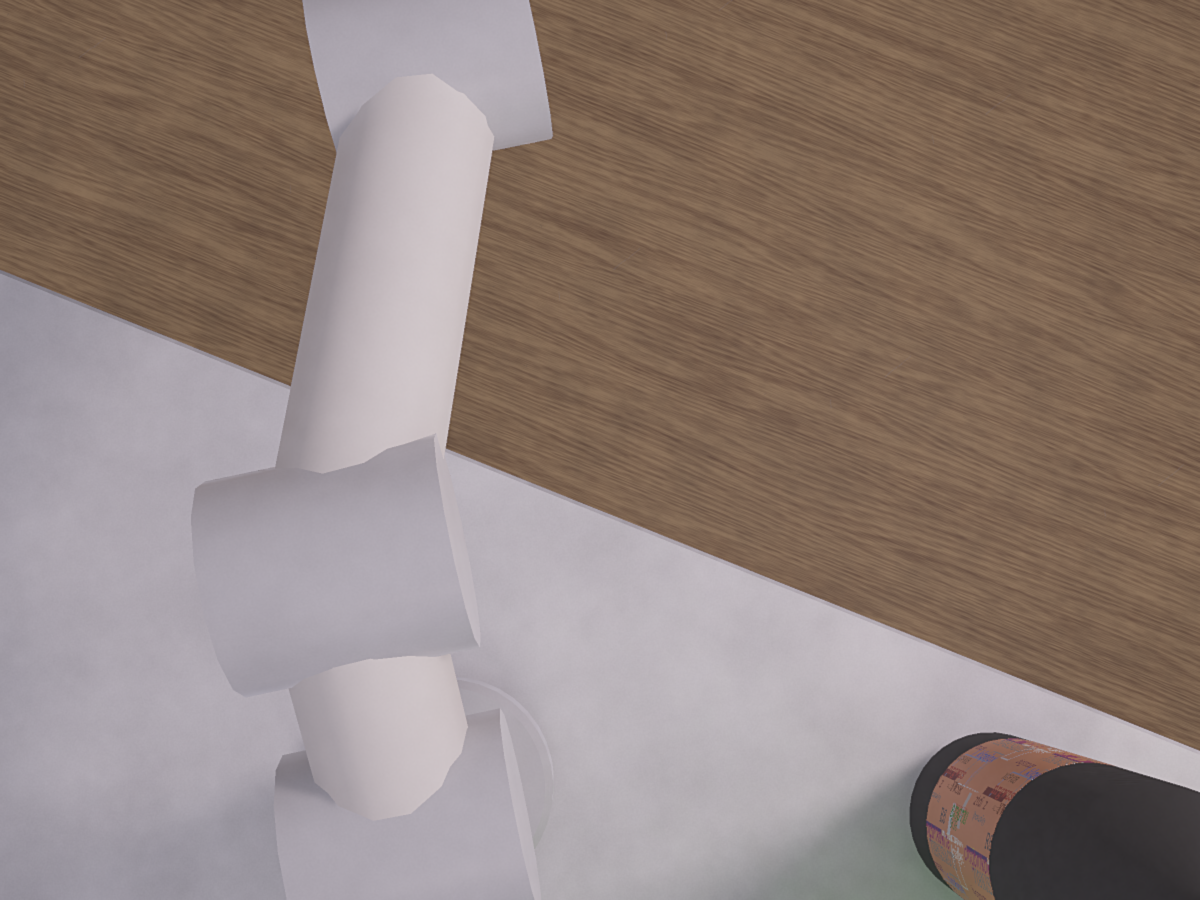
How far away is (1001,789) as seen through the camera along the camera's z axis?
0.663 metres

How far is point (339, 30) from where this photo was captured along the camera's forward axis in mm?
607

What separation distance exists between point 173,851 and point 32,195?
1.171 m

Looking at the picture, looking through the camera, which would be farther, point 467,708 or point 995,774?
point 467,708

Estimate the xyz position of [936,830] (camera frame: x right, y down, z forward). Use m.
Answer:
(0.165, 0.186, 0.734)

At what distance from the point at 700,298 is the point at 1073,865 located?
1.237 meters

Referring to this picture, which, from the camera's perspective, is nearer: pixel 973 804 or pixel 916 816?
pixel 973 804

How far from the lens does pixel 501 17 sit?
60.9cm

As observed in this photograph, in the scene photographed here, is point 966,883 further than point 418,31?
Yes

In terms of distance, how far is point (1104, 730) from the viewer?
2.626 ft

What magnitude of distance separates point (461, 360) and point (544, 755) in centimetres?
101.4

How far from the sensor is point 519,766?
0.760 meters

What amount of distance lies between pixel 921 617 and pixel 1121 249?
49.4 cm

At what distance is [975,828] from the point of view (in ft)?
2.192

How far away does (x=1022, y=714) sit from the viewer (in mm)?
801

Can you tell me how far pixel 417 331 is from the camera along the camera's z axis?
1.897 ft

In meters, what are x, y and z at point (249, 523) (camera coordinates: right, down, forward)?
(-0.126, 0.026, 0.539)

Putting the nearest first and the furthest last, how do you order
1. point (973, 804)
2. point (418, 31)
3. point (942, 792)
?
point (418, 31), point (973, 804), point (942, 792)

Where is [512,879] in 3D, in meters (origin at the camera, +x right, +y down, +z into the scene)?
(-0.033, 0.164, 0.573)

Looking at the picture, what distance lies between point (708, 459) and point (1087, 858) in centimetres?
118.4

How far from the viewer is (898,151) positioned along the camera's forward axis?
5.798 ft

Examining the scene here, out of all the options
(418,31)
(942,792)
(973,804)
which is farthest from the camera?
(942,792)

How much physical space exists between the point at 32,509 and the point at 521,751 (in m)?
0.294
